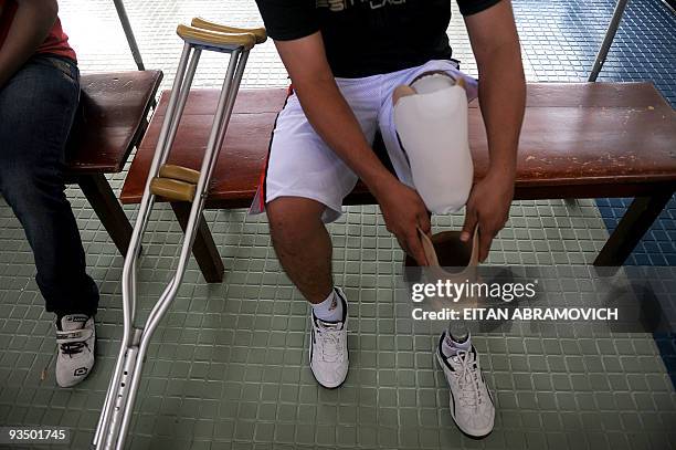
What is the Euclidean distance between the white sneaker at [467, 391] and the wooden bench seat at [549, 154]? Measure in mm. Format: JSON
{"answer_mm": 629}
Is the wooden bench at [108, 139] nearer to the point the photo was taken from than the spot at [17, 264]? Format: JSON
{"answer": true}
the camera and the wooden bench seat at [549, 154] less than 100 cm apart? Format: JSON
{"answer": false}
